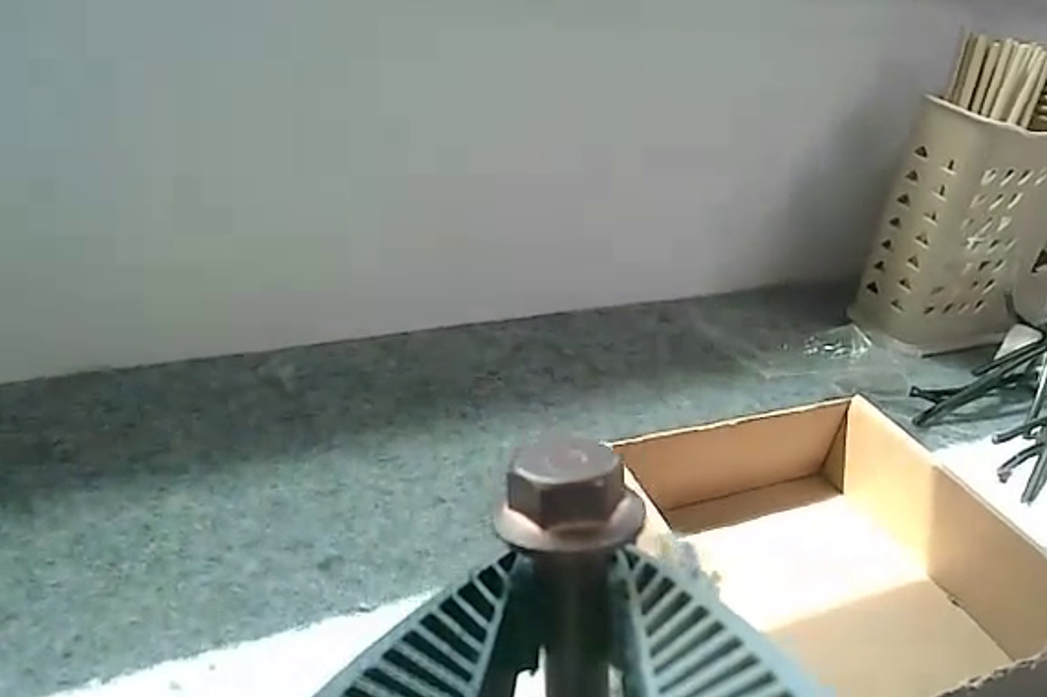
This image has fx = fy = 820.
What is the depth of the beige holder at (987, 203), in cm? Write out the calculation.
True size ≈ 17.4 cm
Opposite edges: (943, 351), (1027, 130)
Apparent size = √((1027 − 943)² + (351 − 130)²) = 236 px
Depth = focal length × true size ÷ apparent size = 820 × 17.4 ÷ 236 = 60.5 cm
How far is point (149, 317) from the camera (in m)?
0.492
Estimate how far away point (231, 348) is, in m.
0.525
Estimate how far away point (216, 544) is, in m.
0.368
